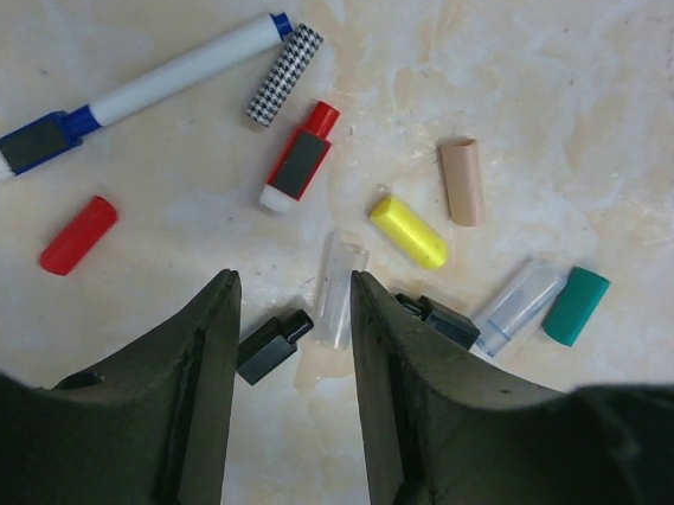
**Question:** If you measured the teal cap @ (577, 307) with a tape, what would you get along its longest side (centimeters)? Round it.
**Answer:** 3 cm

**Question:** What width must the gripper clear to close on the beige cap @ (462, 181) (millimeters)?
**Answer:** 13 mm

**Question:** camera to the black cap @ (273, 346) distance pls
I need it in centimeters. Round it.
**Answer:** 19 cm

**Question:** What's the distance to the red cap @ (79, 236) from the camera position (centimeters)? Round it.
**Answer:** 18 cm

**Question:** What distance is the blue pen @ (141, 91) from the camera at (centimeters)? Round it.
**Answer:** 17 cm

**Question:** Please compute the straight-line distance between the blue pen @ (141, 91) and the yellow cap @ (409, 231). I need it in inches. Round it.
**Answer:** 4 in

